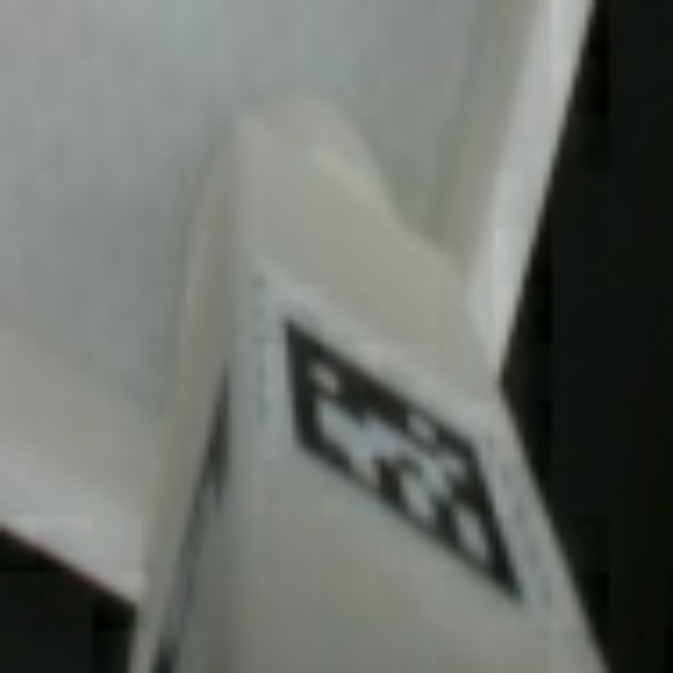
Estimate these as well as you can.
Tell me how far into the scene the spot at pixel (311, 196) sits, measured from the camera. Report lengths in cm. 13.6 cm
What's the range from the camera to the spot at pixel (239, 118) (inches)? 6.8 in
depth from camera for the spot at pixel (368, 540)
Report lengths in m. 0.083 m
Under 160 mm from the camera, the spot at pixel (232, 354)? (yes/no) yes
